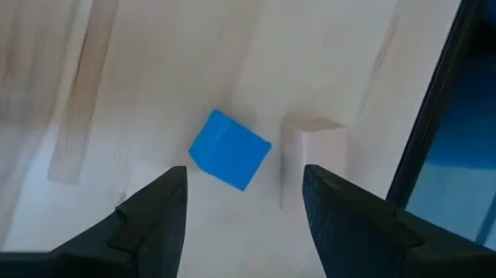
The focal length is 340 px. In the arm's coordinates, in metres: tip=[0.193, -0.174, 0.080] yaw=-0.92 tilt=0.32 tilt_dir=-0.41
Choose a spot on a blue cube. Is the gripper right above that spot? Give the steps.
Blue cube: pixel (230, 150)
Spot straight below the gripper: (189, 125)
Offset right in the picture ≈ 0.015 m
Offset up in the picture ≈ -0.007 m
Picture right, in the arm's axes = (cos(yaw), sin(yaw)) = (cos(-0.92), sin(-0.92)) = (0.606, -0.796)
Picture up, in the arm's axes = (-sin(yaw), cos(yaw)) = (0.796, 0.606)
Move = offset right · picture right + offset up · picture up = 0.015 · (0.606, -0.796) + (-0.007) · (0.796, 0.606) = (0.004, -0.016) m
Target = tip + move = (0.193, -0.174) + (0.004, -0.016) = (0.197, -0.190) m
Distance to move = √(0.004² + (-0.016)²) = 0.016 m
Lined up (within 0.02 m)? 0.016 < 0.02, so yes
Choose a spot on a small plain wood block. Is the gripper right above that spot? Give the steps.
Small plain wood block: pixel (311, 146)
Spot straight below the gripper: (189, 125)
Offset right in the picture ≈ 0.074 m
Offset up in the picture ≈ -0.015 m
Picture right, in the arm's axes = (cos(yaw), sin(yaw)) = (cos(-0.92), sin(-0.92)) = (0.606, -0.796)
Picture up, in the arm's axes = (-sin(yaw), cos(yaw)) = (0.796, 0.606)
Move = offset right · picture right + offset up · picture up = 0.074 · (0.606, -0.796) + (-0.015) · (0.796, 0.606) = (0.033, -0.068) m
Target = tip + move = (0.193, -0.174) + (0.033, -0.068) = (0.226, -0.242) m
Distance to move = √(0.033² + (-0.068)²) = 0.076 m
Lined up (within 0.02 m)? 0.076 ≥ 0.02, so no
